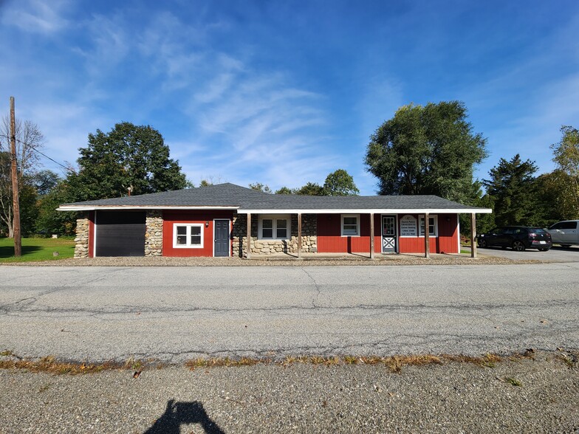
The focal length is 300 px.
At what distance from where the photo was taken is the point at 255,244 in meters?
16.7

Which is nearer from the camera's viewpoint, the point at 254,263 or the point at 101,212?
the point at 254,263

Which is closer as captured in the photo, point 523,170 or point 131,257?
point 131,257

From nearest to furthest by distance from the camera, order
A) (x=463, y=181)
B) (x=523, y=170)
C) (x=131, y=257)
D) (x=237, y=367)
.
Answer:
(x=237, y=367) → (x=131, y=257) → (x=463, y=181) → (x=523, y=170)

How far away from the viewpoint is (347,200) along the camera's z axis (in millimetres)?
18156

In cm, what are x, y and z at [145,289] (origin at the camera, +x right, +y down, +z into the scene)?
(-355, 180, 732)

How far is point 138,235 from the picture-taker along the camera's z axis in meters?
16.2

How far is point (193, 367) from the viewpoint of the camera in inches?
128

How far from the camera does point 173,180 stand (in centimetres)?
3675

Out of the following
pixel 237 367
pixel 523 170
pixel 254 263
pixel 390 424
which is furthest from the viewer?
pixel 523 170

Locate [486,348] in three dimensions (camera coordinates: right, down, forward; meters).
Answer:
(2.48, 1.66, 3.72)

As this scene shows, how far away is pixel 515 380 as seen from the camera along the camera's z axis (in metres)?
2.95

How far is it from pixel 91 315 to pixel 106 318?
40cm

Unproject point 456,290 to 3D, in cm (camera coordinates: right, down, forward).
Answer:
(398, 176, 707)

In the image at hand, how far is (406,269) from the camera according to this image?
36.1 feet

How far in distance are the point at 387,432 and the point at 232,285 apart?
6129 mm

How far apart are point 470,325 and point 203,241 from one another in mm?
14045

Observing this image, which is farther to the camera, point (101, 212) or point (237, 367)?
point (101, 212)

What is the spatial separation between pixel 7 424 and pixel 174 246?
14571 millimetres

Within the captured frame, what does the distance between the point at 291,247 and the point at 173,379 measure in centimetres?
1391

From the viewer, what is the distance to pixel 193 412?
248cm

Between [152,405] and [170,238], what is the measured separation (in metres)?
14.7

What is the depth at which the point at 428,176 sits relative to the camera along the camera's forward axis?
93.7 ft
